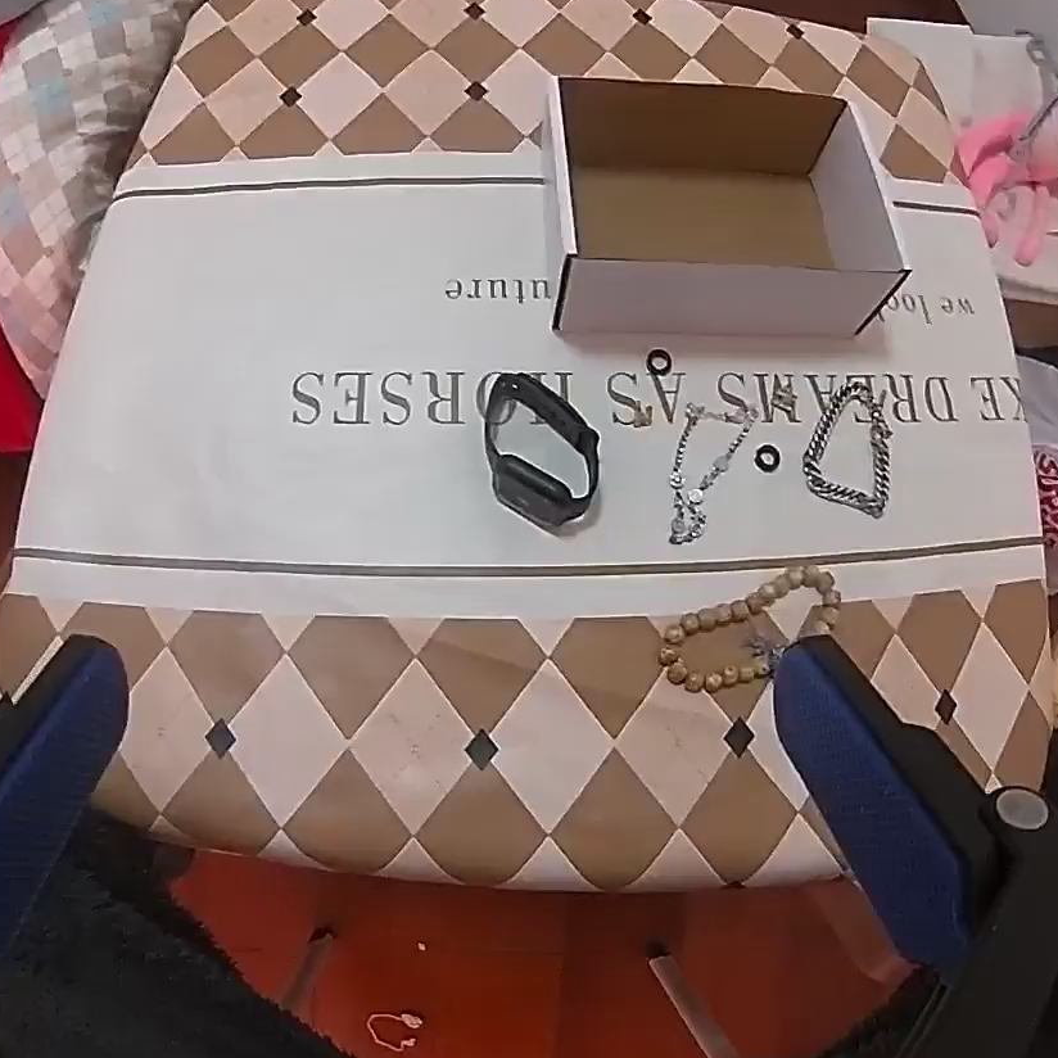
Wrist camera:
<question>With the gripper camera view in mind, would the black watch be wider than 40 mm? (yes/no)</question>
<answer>yes</answer>
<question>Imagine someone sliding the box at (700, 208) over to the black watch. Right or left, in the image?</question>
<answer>left</answer>
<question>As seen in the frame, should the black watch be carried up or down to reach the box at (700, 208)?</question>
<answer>up</answer>
